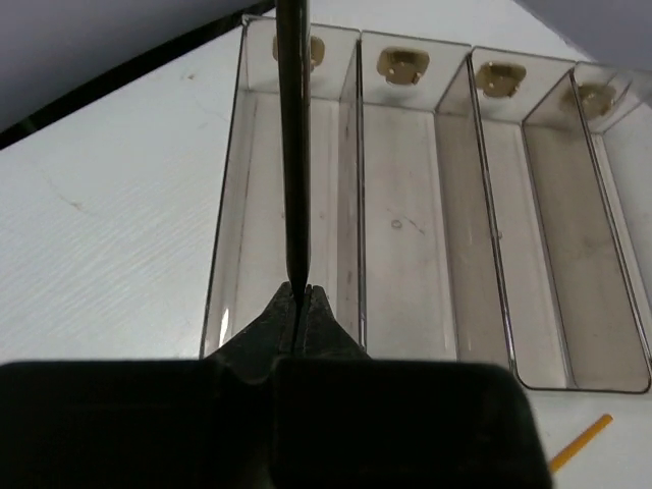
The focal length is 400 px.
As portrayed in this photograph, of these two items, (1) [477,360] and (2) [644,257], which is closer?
(1) [477,360]

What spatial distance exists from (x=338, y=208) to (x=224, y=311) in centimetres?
10.6

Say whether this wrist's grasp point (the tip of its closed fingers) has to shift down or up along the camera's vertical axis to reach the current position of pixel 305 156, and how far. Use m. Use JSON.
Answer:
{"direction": "up", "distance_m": 0.040}

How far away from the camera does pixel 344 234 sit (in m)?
0.277

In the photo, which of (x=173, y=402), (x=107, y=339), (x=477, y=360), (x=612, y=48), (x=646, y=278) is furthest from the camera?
(x=612, y=48)

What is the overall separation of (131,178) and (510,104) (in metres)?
0.300

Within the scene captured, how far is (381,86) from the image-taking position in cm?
31.9

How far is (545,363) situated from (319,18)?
0.335 m

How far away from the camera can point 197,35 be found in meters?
0.337

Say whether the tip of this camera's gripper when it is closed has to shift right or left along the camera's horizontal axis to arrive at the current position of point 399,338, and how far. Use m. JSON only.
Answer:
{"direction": "right", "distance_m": 0.058}

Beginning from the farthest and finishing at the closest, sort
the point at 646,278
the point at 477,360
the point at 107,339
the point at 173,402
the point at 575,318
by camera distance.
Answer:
the point at 646,278 > the point at 575,318 > the point at 477,360 > the point at 107,339 > the point at 173,402

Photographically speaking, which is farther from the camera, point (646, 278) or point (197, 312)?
point (646, 278)

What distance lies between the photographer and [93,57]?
11.55 inches

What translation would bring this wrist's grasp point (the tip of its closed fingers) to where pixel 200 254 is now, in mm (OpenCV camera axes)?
(-72, -13, 113)

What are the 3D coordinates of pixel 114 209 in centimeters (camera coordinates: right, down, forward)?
(-13.6, -2.6, 26.5)

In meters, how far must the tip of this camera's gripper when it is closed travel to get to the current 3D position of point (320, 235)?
0.130

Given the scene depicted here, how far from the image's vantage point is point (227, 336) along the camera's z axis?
0.246 meters

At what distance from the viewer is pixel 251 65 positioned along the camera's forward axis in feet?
0.985

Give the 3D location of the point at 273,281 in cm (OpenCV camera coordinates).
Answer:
(-2.9, 2.2, 26.1)

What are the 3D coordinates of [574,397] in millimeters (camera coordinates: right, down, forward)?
(169, 98, 261)

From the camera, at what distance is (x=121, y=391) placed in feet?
0.106

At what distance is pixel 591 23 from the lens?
423 millimetres

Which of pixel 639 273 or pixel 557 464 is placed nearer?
pixel 557 464

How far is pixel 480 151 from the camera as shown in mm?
258

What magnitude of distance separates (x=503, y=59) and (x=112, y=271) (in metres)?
0.309

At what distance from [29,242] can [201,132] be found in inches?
5.27

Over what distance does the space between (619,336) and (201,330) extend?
0.253m
